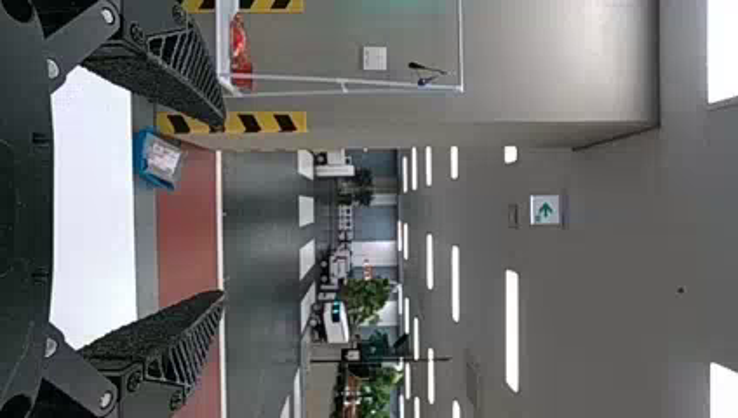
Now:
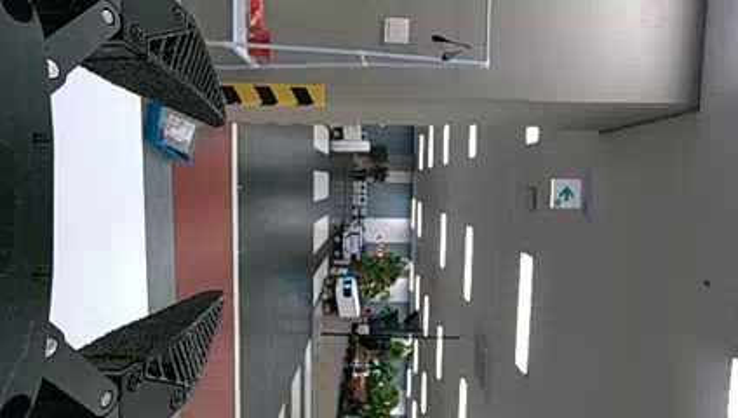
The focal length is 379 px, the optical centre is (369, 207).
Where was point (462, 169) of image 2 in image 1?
[445, 190]
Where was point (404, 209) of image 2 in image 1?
[390, 232]
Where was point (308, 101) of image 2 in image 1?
[291, 128]
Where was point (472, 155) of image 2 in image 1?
[454, 176]
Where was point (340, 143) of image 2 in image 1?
[324, 168]
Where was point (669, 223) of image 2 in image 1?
[642, 235]
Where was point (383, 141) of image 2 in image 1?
[367, 166]
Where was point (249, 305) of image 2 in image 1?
[236, 334]
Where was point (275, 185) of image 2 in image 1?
[260, 211]
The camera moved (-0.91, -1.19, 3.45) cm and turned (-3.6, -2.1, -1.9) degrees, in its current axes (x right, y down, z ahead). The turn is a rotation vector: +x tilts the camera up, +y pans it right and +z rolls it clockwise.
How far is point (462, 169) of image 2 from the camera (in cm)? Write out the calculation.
In image 1: (445, 190)
Lens distortion: small
Corrected for the turn = (445, 190) rotated by (3.6, 2.1, 1.9) degrees = (461, 169)
Disparity in x = 461 − 462 = -1 px, too small to triangulate
Depth by eye ≈ 717.7 cm
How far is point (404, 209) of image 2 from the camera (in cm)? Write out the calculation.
In image 1: (390, 232)
Lens distortion: small
Corrected for the turn = (390, 232) rotated by (3.6, 2.1, 1.9) degrees = (403, 209)
Disparity in x = 403 − 404 = -1 px, too small to triangulate
Depth by eye ≈ 1189.4 cm
